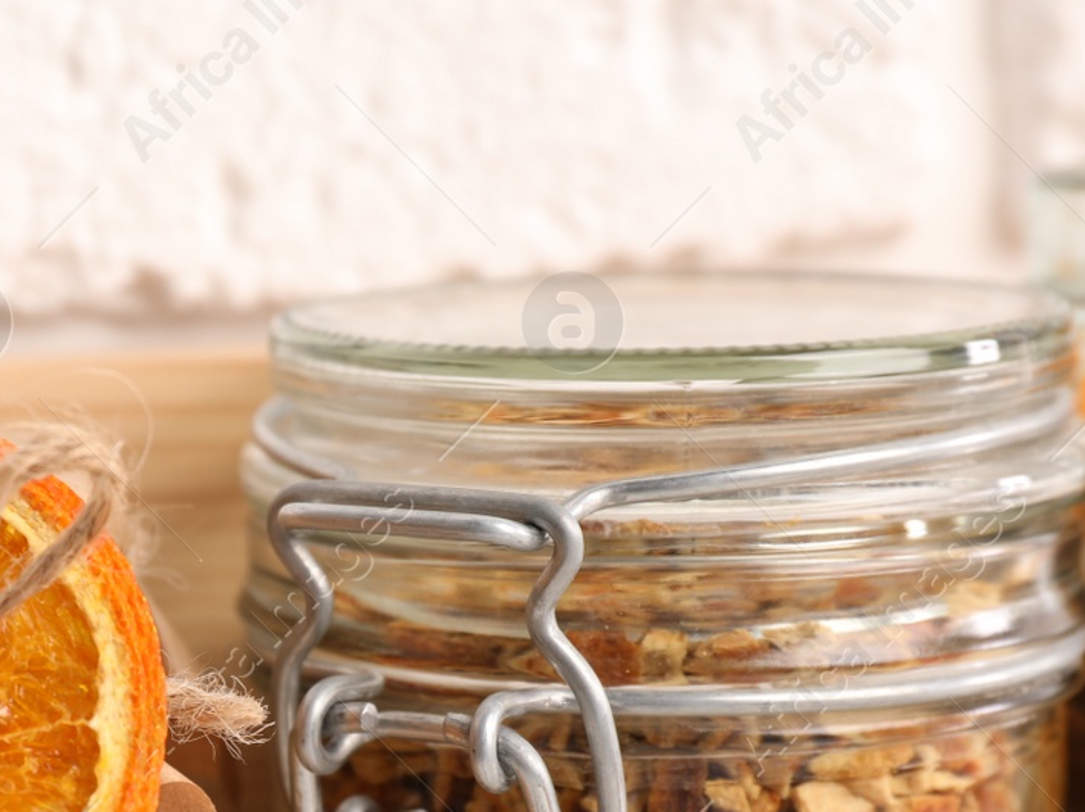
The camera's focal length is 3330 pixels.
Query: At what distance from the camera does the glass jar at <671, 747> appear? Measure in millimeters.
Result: 364 millimeters.
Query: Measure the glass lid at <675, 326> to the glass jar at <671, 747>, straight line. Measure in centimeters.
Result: 6.1 centimeters.
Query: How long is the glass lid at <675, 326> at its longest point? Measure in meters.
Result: 0.094 meters.
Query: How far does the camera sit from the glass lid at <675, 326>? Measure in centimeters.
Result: 39.9 centimeters.
